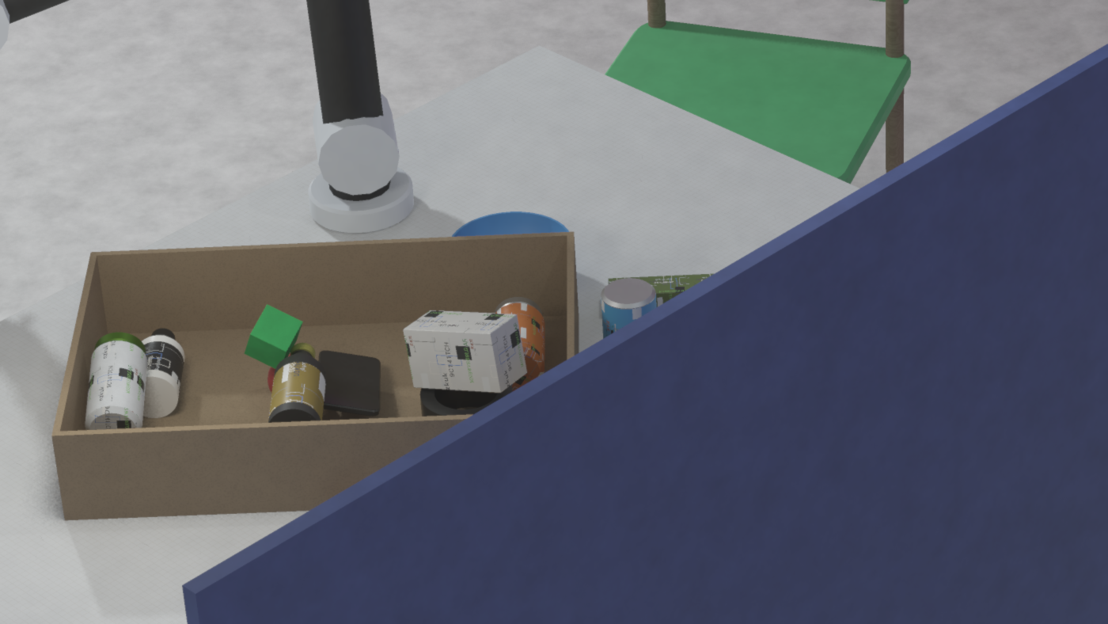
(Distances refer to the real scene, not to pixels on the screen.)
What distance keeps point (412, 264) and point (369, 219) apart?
240 millimetres

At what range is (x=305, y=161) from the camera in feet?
20.271

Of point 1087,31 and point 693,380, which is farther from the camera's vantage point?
point 1087,31

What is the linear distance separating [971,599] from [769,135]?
1.097 meters

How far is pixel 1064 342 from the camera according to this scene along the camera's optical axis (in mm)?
4299

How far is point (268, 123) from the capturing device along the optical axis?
6.297 metres

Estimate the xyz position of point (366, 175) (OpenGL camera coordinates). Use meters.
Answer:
(-0.243, 0.177, -4.649)

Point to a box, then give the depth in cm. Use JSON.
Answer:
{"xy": [464, 351], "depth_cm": 421.2}

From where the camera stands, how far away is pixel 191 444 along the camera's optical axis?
4.121 meters

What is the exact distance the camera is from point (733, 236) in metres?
4.633

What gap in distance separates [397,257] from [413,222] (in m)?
0.265

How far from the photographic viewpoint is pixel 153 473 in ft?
13.593

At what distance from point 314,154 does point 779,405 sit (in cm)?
239.8

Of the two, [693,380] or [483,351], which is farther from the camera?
[483,351]

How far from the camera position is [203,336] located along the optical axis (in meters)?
4.491

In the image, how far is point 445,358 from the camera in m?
4.231

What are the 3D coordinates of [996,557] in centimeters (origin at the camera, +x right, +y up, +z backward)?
(53.9, -29.8, -436.6)

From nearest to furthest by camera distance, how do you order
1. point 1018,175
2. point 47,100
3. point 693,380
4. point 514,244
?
point 693,380 < point 1018,175 < point 514,244 < point 47,100
